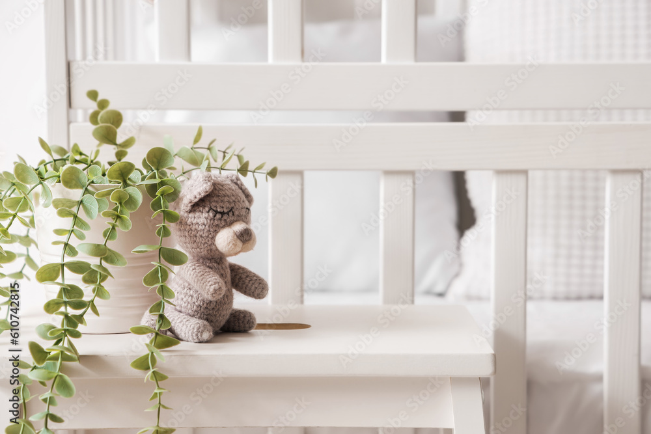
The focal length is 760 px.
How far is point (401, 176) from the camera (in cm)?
85.0
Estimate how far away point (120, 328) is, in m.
0.70
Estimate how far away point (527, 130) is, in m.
0.84
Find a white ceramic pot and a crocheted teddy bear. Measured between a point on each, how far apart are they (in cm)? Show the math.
White ceramic pot: at (123, 276), depth ≈ 70.0 cm
Crocheted teddy bear: at (209, 260), depth ≈ 68.5 cm
Difference across the image ≈ 8.3 cm
Depth difference = 70.0 − 68.5 = 1.5 cm
Distance = √(difference across the image² + depth difference²) = √(8.3² + 1.5²) = 8.4 cm
